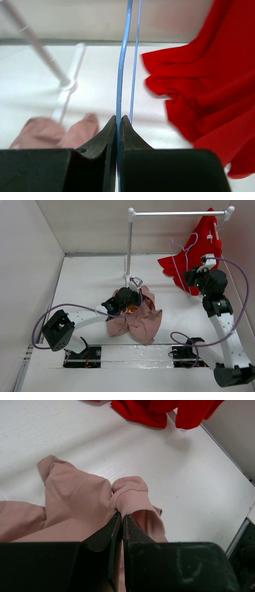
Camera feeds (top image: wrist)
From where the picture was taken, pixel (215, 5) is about 40.3 cm away.
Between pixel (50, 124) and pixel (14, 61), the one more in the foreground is pixel (50, 124).
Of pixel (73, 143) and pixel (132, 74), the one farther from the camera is pixel (132, 74).
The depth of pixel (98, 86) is 56.8 cm.
